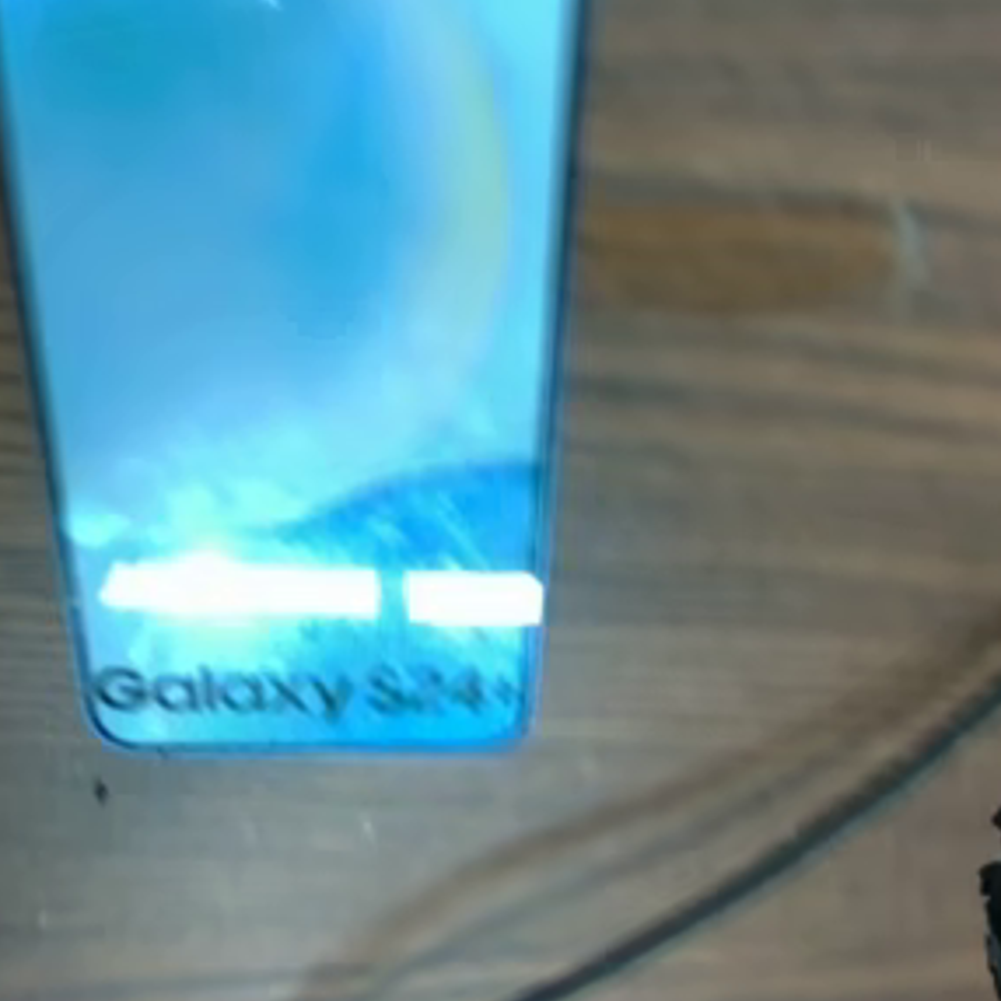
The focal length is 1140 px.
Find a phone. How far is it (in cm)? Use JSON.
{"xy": [285, 12], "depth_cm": 13.8}
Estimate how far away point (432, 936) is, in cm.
23.0
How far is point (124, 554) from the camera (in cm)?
17.6
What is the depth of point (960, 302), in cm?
16.6
